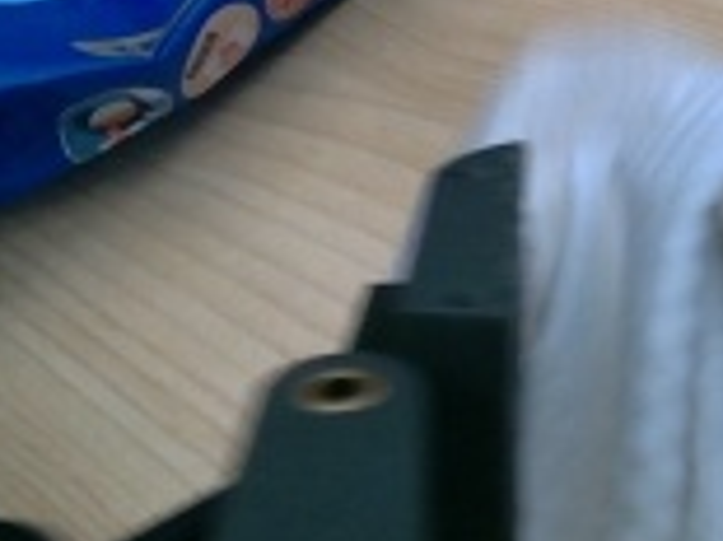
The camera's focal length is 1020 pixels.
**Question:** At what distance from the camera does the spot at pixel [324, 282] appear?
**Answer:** 17.9 centimeters.

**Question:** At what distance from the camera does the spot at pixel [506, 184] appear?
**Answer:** 10.2 centimeters.

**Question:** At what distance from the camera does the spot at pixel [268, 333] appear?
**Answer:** 17.5 centimeters.

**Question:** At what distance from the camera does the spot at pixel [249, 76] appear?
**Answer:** 22.1 centimeters.

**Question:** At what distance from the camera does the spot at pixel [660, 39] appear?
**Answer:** 19.6 centimeters.

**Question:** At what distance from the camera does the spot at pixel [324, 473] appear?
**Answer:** 6.3 centimeters.

